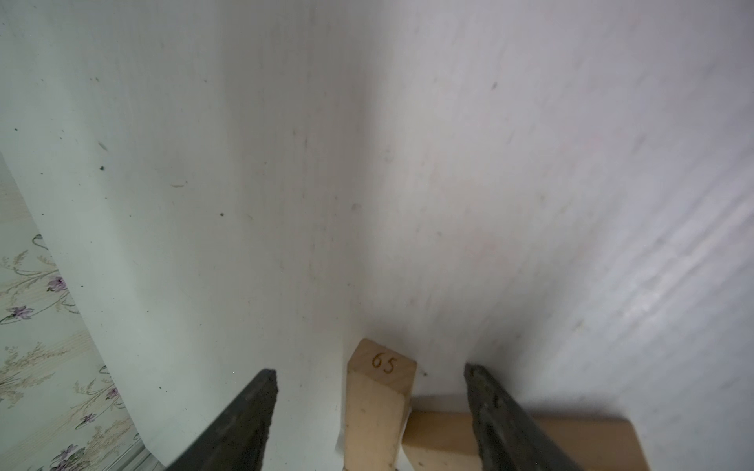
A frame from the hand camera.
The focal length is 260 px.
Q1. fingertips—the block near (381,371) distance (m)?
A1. 0.005 m

